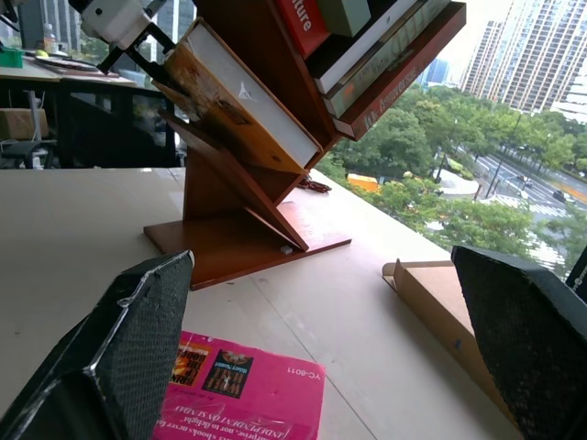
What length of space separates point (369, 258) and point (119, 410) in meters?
0.517

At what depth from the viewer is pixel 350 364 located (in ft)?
1.154

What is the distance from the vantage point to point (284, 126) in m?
0.382

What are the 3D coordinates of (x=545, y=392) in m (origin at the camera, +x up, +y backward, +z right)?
(-0.031, -0.064, 0.046)

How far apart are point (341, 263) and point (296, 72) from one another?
0.272m

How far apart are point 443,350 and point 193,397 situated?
0.270m

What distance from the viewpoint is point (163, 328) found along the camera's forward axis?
0.261 feet

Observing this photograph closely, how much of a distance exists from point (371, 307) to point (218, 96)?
298mm

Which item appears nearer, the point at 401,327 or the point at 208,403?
the point at 208,403

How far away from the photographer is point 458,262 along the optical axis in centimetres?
9.8

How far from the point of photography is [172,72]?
0.364 metres

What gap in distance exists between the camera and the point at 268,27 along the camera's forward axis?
0.355m

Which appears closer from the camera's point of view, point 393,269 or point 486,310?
point 486,310

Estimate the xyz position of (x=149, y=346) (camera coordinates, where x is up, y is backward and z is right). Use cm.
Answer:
(-2.5, -7.2, -2.8)

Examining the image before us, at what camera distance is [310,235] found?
59.4 cm

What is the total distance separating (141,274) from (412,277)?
42.6 cm

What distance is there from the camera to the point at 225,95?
1.129ft

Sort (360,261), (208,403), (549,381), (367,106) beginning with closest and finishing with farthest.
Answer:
(549,381) → (208,403) → (367,106) → (360,261)

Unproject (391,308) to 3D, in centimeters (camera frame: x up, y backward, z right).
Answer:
(-11.0, -44.7, 12.7)

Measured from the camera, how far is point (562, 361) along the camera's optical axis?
0.201 ft

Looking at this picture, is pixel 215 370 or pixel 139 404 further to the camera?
pixel 215 370

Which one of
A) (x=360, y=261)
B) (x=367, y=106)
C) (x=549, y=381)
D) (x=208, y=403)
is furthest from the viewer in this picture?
(x=360, y=261)

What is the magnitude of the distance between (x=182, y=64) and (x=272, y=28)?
95 millimetres
